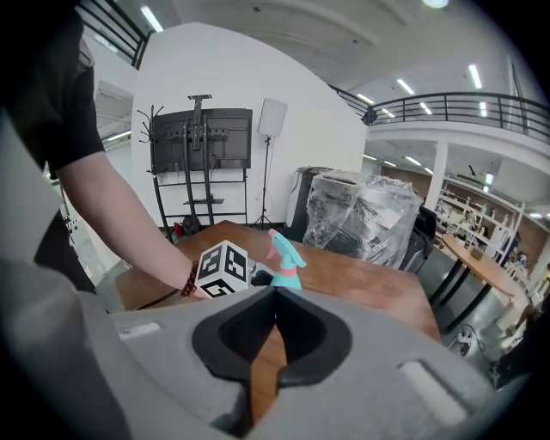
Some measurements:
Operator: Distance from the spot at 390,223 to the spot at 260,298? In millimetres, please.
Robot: ~668 millimetres
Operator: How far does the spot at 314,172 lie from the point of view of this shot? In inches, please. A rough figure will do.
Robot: ~46 inches
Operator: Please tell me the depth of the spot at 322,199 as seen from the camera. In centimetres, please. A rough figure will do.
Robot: ~71 centimetres
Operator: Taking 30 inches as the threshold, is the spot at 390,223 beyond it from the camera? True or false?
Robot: false
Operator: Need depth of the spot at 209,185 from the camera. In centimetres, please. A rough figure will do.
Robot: ~123 centimetres
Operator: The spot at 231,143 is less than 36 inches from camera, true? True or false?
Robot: false
